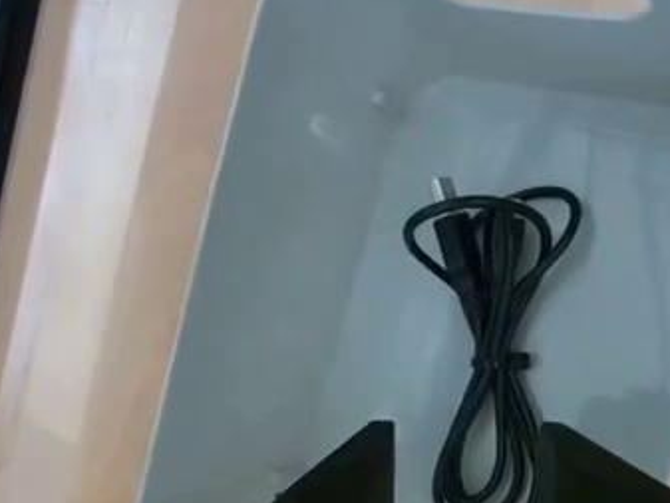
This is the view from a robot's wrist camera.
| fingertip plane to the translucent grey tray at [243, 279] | 10.2 cm |
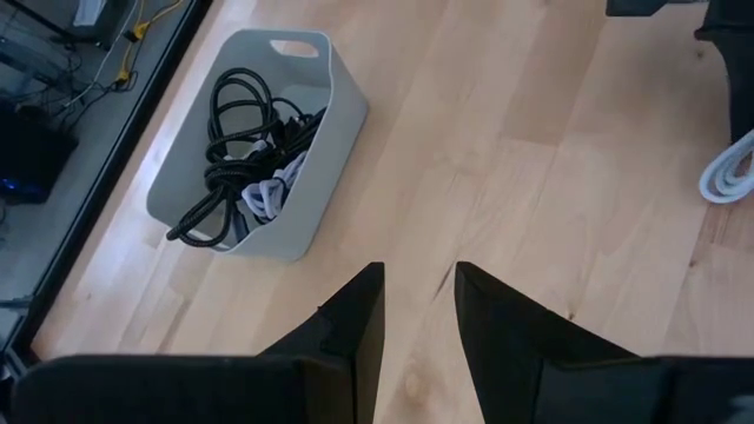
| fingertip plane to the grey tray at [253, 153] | 24.6 cm |
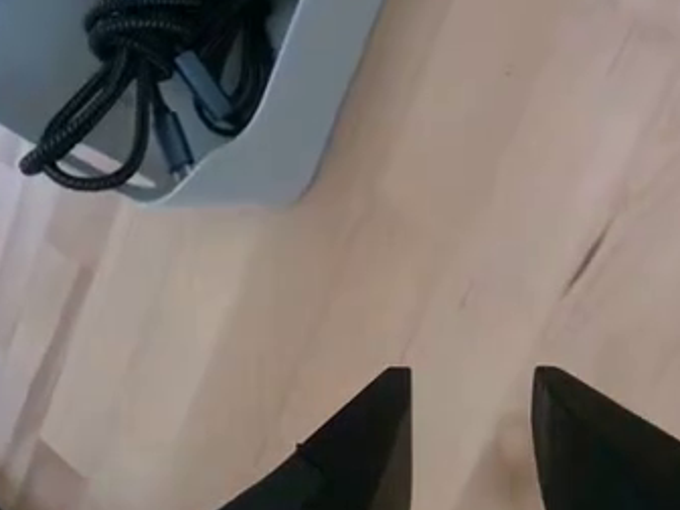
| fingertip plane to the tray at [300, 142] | 18.1 cm |
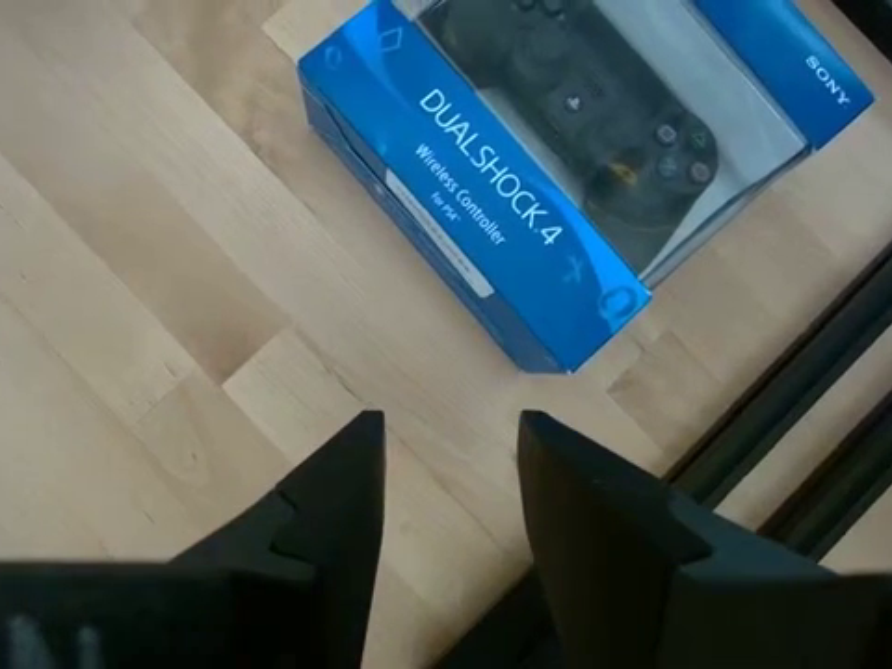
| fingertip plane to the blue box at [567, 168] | 17.3 cm |
